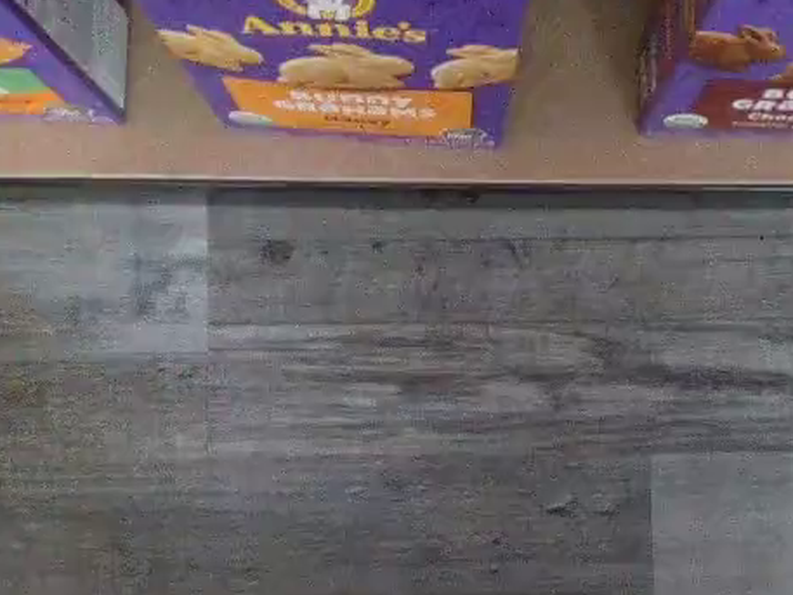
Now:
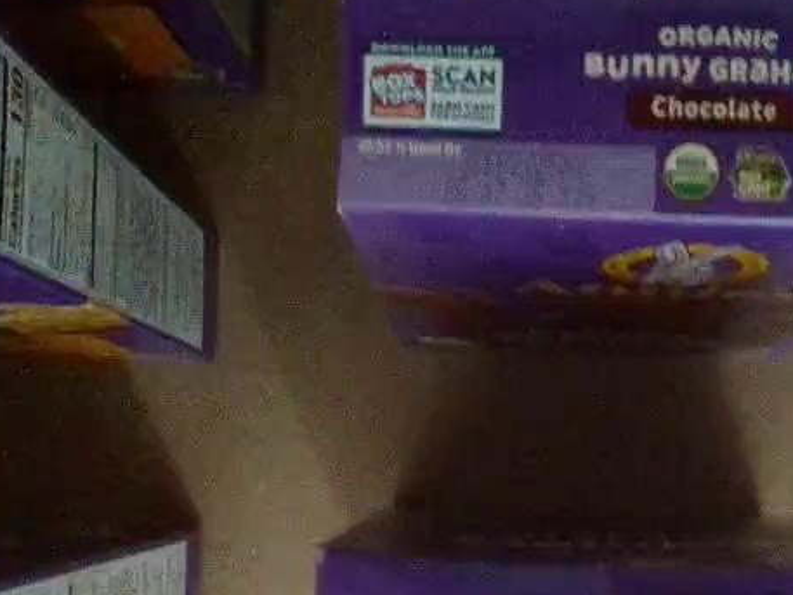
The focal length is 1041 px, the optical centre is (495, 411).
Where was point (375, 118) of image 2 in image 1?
out of view
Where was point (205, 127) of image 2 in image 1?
out of view
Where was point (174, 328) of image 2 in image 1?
out of view
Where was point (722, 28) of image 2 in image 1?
out of view
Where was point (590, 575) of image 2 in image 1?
out of view
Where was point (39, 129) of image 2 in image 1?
out of view
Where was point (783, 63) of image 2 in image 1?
out of view
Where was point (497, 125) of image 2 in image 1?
out of view
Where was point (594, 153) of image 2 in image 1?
out of view
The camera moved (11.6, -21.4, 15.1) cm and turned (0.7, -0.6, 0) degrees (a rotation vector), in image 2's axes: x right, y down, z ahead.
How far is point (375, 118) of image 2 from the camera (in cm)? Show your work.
Match in image 1: out of view, so can't triangulate
Depth by eye ≈ 18.6 cm
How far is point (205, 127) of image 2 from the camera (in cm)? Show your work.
Match in image 1: out of view, so can't triangulate
Depth by eye ≈ 38.7 cm
